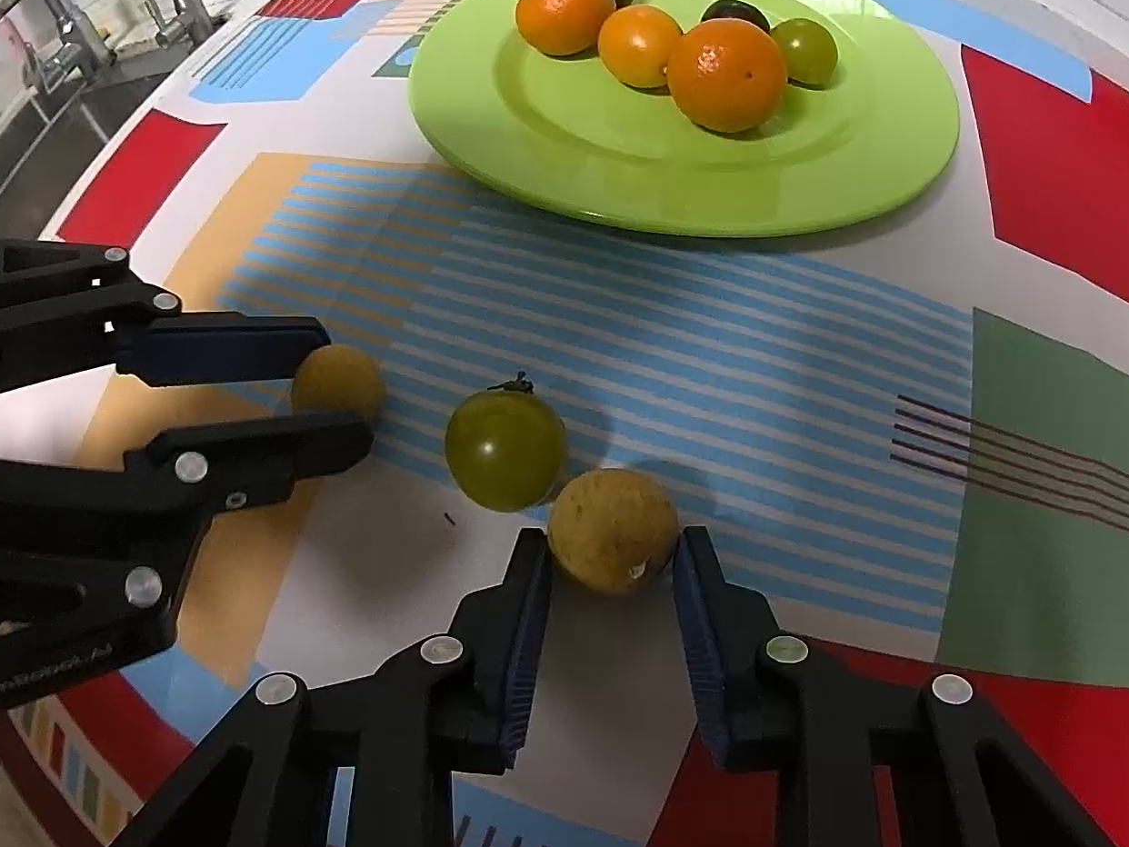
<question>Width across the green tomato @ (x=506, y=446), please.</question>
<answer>1.1 inches.</answer>
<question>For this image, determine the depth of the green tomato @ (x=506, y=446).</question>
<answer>4.6 inches.</answer>
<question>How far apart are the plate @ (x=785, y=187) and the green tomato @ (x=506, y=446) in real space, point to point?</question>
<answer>4.4 inches.</answer>
